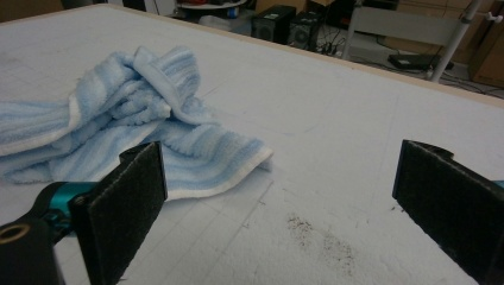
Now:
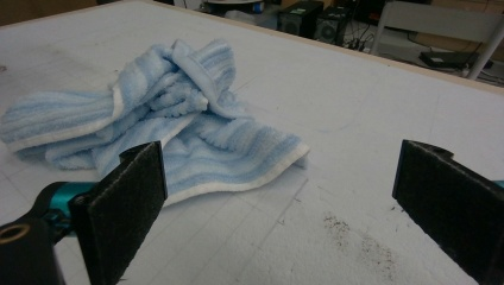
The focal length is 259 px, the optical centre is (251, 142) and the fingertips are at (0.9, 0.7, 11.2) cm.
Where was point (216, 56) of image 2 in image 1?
[178, 63]
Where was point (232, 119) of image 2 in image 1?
[197, 125]
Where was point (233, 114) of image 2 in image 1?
[198, 120]
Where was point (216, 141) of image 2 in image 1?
[181, 148]
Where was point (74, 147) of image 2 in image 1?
[28, 160]
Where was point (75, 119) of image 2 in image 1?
[28, 130]
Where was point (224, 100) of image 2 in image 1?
[189, 106]
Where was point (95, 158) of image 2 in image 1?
[52, 170]
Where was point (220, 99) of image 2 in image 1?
[185, 105]
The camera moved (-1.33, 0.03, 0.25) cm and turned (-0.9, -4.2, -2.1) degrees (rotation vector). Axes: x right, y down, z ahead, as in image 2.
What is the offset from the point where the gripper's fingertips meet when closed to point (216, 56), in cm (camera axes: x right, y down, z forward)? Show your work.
Match in image 1: (178, 63)
Lens distortion: small
Without the rotation = (178, 63) rotated by (0.9, 4.2, 2.1) degrees = (201, 58)
Parallax in x = 201 - 216 = -15 px
Pixels from centre = 201 - 251 = -50 px
Depth = (focal length × move right - pixels from centre × move ahead) / parallax = (259 × (-1.33) - (-50) × 0.25) / (-15) = (-344.47 - (-12.5)) / (-15) = -331.97 / (-15) = 22.1 cm
Right of the camera = (x - centre x) × depth / focal length = (216 - 251) × 22.1 / 259 = -3.0 cm
Down from the camera = (y - centre y) × depth / focal length = (56 - 142) × 22.1 / 259 = -7.3 cm
Offset = (right, down, depth) - fingertips = (-3.0, -7.3, 22.1) - (0.9, 0.7, 11.2) = (-3.9, -8.0, 10.9) cm
Between the fingers? no
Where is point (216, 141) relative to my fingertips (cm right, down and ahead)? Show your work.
Match in image 1: (181, 148)
Lens distortion: small
Without the rotation = (181, 148) rotated by (0.9, 4.2, 2.1) degrees = (201, 142)
Parallax in x = 201 - 216 = -15 px
Pixels from centre = 201 - 251 = -50 px
Depth = (focal length × move right - pixels from centre × move ahead) / parallax = (259 × (-1.33) - (-50) × 0.25) / (-15) = (-344.47 - (-12.5)) / (-15) = -331.97 / (-15) = 22.1 cm
Right of the camera = (x - centre x) × depth / focal length = (216 - 251) × 22.1 / 259 = -3.0 cm
Down from the camera = (y - centre y) × depth / focal length = (141 - 142) × 22.1 / 259 = -0.1 cm
Offset = (right, down, depth) - fingertips = (-3.0, -0.1, 22.1) - (0.9, 0.7, 11.2) = (-3.9, -0.8, 10.9) cm
Between the fingers? no
